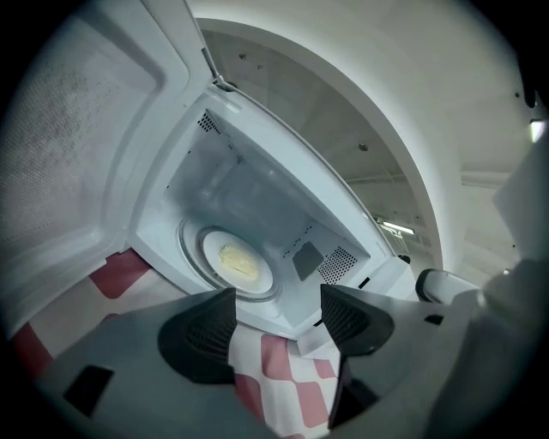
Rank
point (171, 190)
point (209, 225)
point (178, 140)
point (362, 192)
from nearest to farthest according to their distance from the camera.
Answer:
point (178, 140)
point (171, 190)
point (209, 225)
point (362, 192)

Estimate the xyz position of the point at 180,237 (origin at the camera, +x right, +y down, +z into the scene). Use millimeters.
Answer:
(-150, 23, 176)

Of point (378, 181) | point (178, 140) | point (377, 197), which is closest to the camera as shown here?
point (178, 140)

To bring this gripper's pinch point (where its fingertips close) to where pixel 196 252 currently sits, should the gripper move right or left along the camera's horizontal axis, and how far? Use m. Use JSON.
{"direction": "left", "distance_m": 0.132}

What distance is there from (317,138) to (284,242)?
392.9 cm

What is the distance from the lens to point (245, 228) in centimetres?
39.6

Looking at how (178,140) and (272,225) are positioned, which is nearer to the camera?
(178,140)

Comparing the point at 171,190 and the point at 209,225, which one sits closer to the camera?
the point at 171,190

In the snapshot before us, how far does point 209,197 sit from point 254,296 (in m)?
0.283

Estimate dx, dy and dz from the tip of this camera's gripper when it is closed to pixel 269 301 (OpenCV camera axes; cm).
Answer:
(-1.9, 8.8, 10.1)

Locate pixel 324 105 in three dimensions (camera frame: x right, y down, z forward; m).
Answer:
(1.035, -2.502, 2.116)

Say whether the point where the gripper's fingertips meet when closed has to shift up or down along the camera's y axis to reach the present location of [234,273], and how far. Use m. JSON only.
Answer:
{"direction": "down", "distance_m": 0.035}

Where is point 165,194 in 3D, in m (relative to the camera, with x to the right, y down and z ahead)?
(-0.167, -0.043, 0.158)

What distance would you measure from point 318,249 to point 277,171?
20.9cm

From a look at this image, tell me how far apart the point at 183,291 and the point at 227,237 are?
6.12 inches

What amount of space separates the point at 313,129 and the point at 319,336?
406.8cm

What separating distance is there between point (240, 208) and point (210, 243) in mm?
178

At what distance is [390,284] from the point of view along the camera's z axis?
154mm

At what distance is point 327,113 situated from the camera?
2.267 metres

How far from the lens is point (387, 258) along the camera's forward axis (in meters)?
0.165

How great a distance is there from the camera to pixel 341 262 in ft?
0.667

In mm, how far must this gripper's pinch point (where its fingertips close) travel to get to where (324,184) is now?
105

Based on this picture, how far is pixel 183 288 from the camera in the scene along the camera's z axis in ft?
0.471

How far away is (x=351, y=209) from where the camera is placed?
0.455 feet

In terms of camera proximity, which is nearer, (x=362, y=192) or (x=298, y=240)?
(x=298, y=240)

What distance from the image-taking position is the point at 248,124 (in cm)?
10.7

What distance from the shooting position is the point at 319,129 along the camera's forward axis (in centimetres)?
286.5
